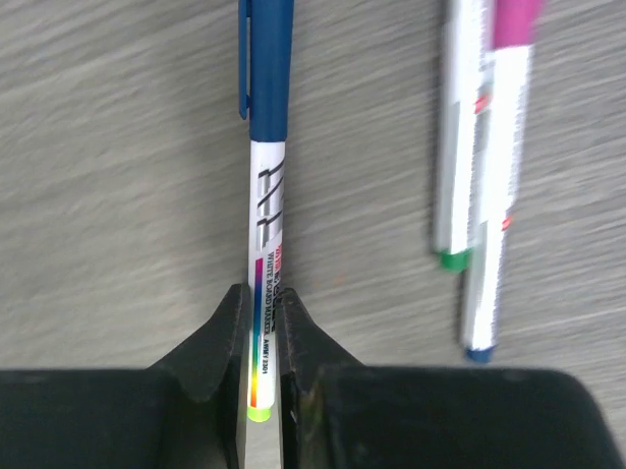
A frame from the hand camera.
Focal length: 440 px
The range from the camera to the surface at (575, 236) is 15 cm.
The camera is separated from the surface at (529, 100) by 13 cm.
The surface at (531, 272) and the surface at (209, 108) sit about 12 cm from each other.
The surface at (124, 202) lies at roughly 14 cm from the camera.
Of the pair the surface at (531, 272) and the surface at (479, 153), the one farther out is the surface at (531, 272).
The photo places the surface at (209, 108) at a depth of 13 cm.
